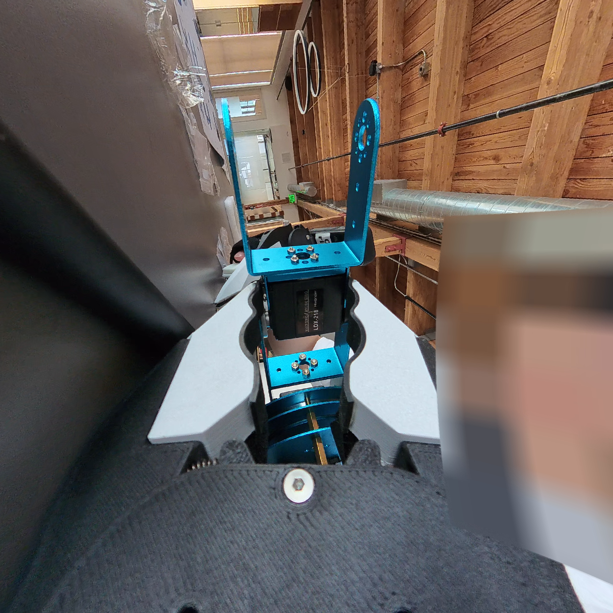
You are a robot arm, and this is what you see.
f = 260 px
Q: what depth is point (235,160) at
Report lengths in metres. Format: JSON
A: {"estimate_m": 0.11}
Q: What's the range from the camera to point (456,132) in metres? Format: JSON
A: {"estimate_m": 2.77}
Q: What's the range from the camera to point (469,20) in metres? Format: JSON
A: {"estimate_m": 2.38}
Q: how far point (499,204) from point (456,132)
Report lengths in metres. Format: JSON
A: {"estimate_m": 1.52}
